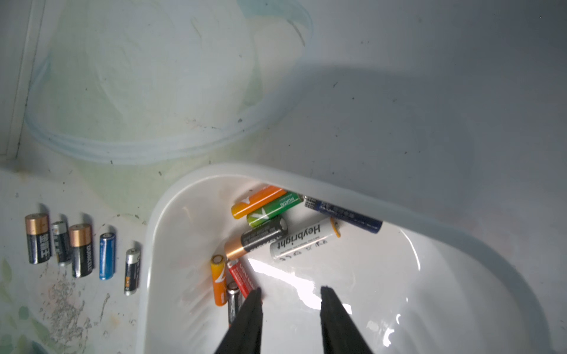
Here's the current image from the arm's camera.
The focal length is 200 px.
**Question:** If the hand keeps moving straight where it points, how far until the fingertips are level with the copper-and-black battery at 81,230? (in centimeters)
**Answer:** 8.7 centimeters

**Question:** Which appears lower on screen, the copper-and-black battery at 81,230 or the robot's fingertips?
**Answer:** the robot's fingertips

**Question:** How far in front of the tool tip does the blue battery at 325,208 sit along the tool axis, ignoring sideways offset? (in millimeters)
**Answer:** 45 millimeters

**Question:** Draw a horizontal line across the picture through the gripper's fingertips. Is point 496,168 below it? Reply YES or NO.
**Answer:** NO

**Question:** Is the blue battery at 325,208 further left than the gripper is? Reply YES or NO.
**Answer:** NO

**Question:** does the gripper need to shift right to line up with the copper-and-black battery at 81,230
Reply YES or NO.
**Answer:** NO

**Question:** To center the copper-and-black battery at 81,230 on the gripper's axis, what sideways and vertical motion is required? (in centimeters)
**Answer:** left 19.6 centimeters, down 3.7 centimeters

